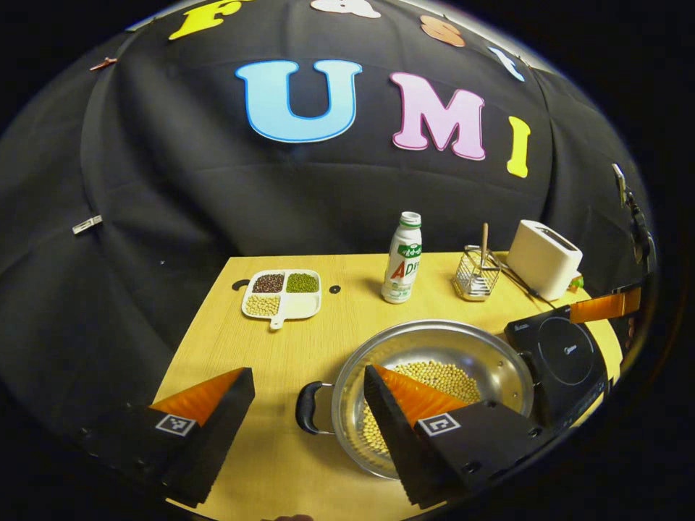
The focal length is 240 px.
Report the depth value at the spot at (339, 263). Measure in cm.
Maybe 61.7cm.
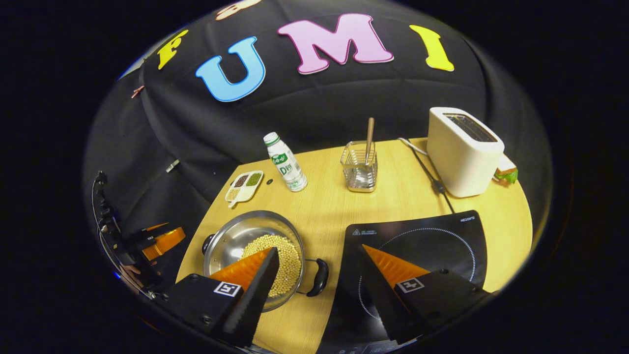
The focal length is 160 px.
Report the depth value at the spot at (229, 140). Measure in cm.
Maybe 74.5cm.
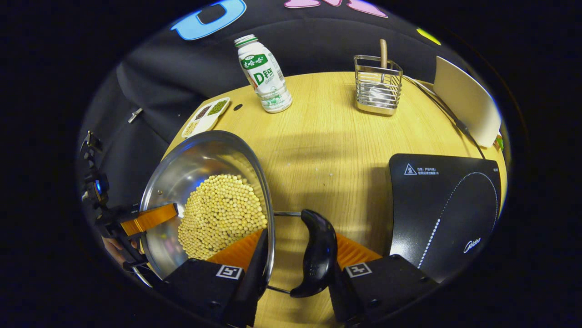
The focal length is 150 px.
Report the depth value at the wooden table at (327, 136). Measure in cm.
Maybe 22.6cm.
